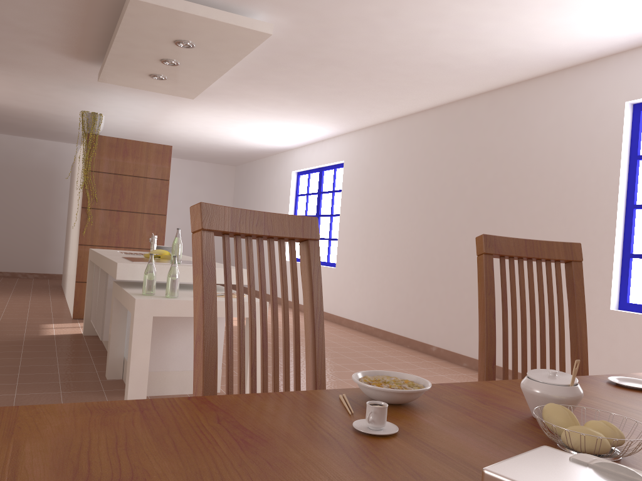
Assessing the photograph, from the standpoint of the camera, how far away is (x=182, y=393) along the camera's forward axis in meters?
3.46

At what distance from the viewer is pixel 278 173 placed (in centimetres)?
944

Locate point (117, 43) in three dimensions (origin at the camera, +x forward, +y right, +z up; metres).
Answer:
(4.08, -1.49, 1.45)

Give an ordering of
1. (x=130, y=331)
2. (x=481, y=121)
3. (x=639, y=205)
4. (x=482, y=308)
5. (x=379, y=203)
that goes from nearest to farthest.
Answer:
1. (x=482, y=308)
2. (x=130, y=331)
3. (x=639, y=205)
4. (x=481, y=121)
5. (x=379, y=203)

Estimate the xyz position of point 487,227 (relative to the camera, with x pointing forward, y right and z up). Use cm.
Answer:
(492, 147, 12)

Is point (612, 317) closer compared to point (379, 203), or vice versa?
point (612, 317)

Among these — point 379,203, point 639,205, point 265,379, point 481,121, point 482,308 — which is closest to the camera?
point 265,379

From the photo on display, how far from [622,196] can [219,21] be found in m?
2.95

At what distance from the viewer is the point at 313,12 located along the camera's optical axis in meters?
3.60

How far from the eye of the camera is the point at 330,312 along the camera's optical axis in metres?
7.41

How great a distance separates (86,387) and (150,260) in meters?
1.03

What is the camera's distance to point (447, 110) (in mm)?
5521

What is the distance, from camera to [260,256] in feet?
3.93

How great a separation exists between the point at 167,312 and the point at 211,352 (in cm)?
199

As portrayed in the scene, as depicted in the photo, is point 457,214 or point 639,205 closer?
point 639,205

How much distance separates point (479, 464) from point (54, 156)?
10786mm

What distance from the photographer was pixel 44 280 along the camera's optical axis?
32.2ft

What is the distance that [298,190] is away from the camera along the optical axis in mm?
8910

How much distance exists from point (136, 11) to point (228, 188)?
812cm

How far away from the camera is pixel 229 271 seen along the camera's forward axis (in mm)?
1128

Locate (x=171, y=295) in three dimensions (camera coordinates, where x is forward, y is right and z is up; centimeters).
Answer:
(302, -81, -30)

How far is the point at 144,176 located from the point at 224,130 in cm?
188

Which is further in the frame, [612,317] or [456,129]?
[456,129]
